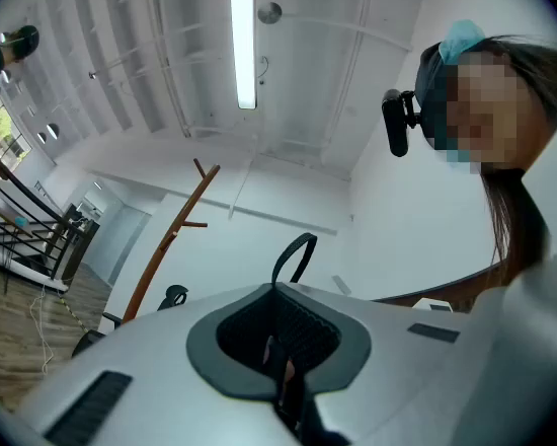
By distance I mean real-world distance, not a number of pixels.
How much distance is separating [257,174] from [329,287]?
165.6cm

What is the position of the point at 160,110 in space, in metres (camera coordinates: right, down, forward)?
(-2.357, -2.236, 2.093)

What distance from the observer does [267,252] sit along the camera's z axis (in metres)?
1.60

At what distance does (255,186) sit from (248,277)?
3.728 ft

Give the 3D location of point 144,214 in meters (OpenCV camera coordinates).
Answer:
(-3.754, -0.183, 3.392)

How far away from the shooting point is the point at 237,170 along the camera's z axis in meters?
2.06

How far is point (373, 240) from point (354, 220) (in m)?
0.50

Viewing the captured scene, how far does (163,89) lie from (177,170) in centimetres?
161.6

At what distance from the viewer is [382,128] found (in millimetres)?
1355

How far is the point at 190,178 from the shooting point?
1.93m

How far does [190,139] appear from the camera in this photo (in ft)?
7.78

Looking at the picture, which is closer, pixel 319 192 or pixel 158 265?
pixel 158 265

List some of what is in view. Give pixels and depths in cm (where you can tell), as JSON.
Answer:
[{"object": "dark folded umbrella", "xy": [288, 385]}, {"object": "wooden coat rack", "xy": [169, 238], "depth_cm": 39.2}]

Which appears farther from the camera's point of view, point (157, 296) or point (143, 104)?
point (143, 104)

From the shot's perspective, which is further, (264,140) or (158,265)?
(264,140)

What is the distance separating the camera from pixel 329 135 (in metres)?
1.80

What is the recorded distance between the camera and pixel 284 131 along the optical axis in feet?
6.75

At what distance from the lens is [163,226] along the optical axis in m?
1.57
